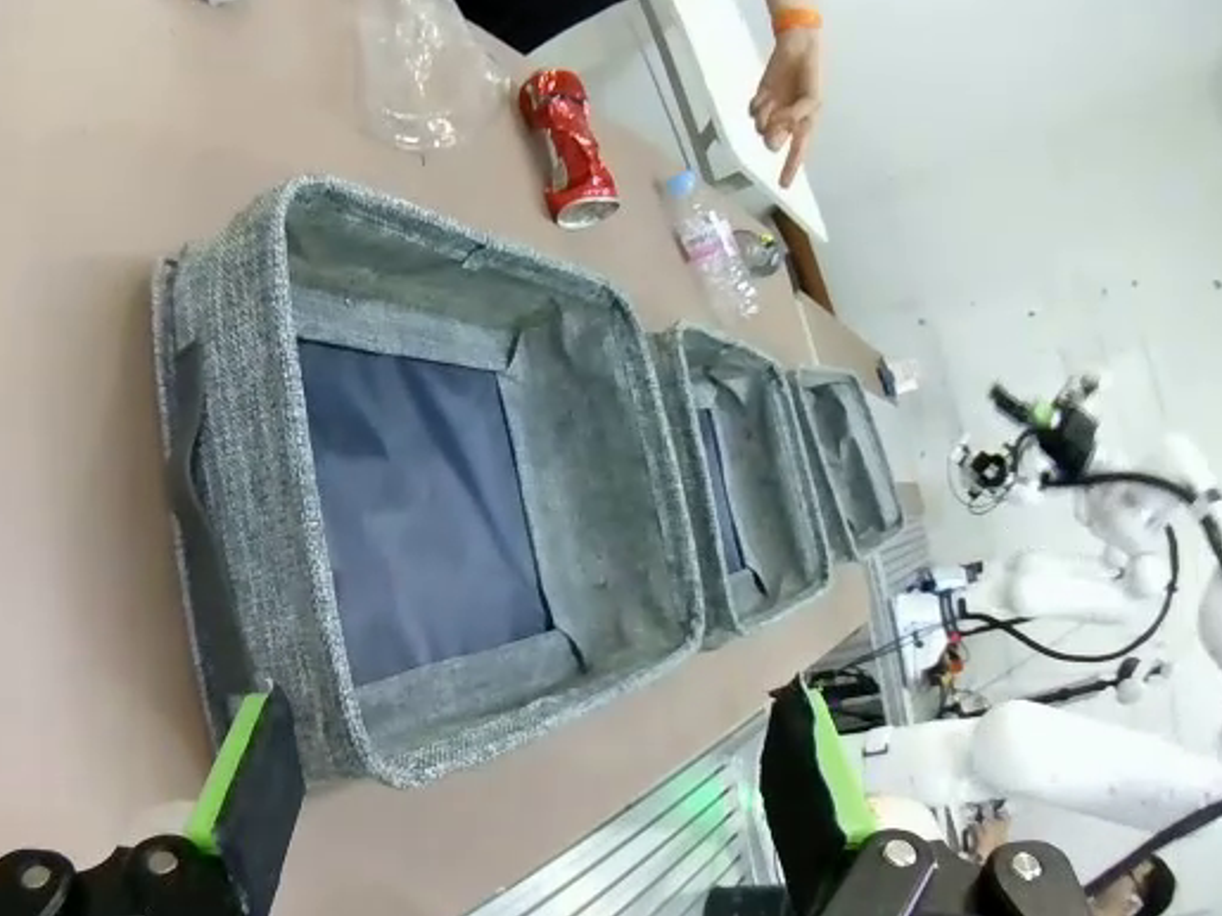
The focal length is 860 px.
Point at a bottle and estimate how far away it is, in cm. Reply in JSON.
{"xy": [701, 226], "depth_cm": 85.4}
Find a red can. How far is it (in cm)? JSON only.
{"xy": [554, 100], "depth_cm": 62.9}
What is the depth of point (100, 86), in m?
0.33
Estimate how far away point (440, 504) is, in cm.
44.6
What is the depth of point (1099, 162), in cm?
302.8
